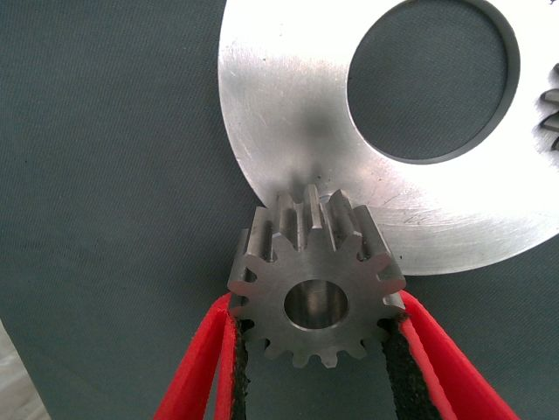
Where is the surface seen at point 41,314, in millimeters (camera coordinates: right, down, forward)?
(-124, 51, 172)

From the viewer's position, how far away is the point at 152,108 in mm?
125

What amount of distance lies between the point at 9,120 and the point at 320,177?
0.128 meters

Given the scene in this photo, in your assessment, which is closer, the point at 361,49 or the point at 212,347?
the point at 212,347

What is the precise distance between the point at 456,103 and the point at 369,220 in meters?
0.056

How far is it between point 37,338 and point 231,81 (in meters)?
0.172

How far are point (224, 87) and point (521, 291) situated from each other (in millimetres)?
135

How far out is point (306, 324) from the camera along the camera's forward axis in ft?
0.272

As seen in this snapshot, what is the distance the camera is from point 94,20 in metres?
0.117

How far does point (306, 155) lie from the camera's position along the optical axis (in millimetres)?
118

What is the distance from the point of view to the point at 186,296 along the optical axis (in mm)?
155

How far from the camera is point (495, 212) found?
4.57 inches

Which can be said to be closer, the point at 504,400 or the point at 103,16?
the point at 103,16

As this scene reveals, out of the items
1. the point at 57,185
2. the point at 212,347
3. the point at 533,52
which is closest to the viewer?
the point at 212,347

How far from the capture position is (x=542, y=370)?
0.467 feet

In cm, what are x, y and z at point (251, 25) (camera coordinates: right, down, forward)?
(-0.9, -5.9, 10.4)

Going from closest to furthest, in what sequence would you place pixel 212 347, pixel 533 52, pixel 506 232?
1. pixel 212 347
2. pixel 533 52
3. pixel 506 232

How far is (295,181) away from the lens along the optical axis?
122 mm

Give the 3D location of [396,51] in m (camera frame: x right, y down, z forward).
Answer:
(0.037, -0.052, 0.106)

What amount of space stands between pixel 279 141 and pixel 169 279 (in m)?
0.082

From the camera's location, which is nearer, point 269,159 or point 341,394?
point 269,159

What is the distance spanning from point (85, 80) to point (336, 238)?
0.114 metres

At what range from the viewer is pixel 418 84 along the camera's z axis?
0.358ft
